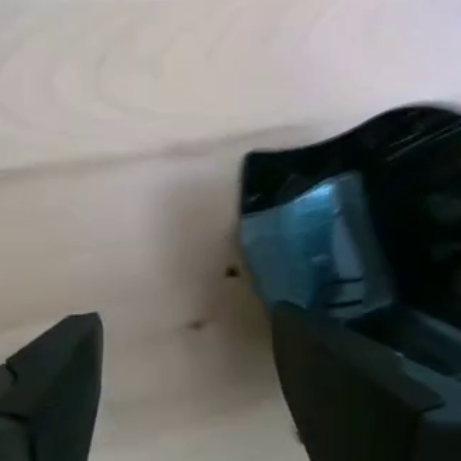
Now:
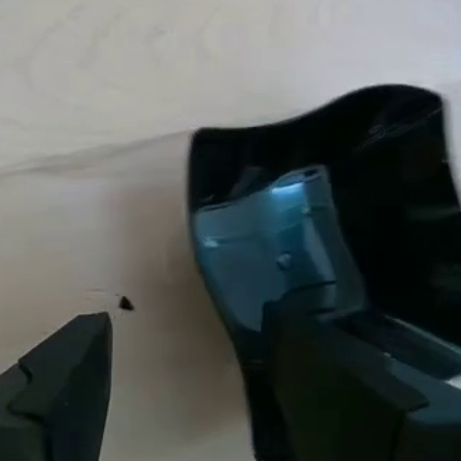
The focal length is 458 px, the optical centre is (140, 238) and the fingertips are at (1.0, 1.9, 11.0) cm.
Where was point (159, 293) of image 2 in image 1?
[214, 274]
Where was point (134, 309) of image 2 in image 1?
[192, 286]
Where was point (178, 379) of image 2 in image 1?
[231, 352]
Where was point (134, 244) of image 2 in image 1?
[192, 231]
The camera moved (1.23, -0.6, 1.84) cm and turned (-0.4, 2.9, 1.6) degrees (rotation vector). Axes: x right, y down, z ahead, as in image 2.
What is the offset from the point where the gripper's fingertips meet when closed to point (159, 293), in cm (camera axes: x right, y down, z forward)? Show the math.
In image 1: (214, 274)
Lens distortion: small
With the camera's turn undone = (214, 274) rotated by (0.4, -2.9, -1.6) degrees = (191, 269)
Disparity in x = 191 − 159 = 32 px
Pixels from centre = 191 − 140 = 51 px
Depth = (focal length × move right − pixels from centre × move ahead) ÷ disparity = (458 × 1.23 − 51 × 1.84) ÷ 32 = (563.34 − 93.84) ÷ 32 = 469.5 ÷ 32 = 14.7 cm
Right of the camera = (x − centre x) × depth ÷ focal length = (159 − 140) × 14.7 ÷ 458 = 0.6 cm
Down from the camera = (y − centre y) × depth ÷ focal length = (293 − 238) × 14.7 ÷ 458 = 1.8 cm
From the fingertips = (right, down, depth) − fingertips = (0.6, 1.8, 14.7) − (1.0, 1.9, 11.0) = (-0.4, -0.1, 3.7) cm
If I closed now, would that point be between the fingertips? no
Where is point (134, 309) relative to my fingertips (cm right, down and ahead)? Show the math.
In image 1: (192, 286)
Lens distortion: small
With the camera's turn undone = (192, 286) rotated by (0.4, -2.9, -1.6) degrees = (170, 281)
Disparity in x = 170 − 134 = 36 px
Pixels from centre = 170 − 140 = 30 px
Depth = (focal length × move right − pixels from centre × move ahead) ÷ disparity = (458 × 1.23 − 30 × 1.84) ÷ 36 = (563.34 − 55.2) ÷ 36 = 508.14 ÷ 36 = 14.1 cm
Right of the camera = (x − centre x) × depth ÷ focal length = (134 − 140) × 14.1 ÷ 458 = -0.2 cm
Down from the camera = (y − centre y) × depth ÷ focal length = (309 − 238) × 14.1 ÷ 458 = 2.2 cm
From the fingertips = (right, down, depth) − fingertips = (-0.2, 2.2, 14.1) − (1.0, 1.9, 11.0) = (-1.2, 0.3, 3.1) cm
If I closed now, would that point be between the fingertips? no
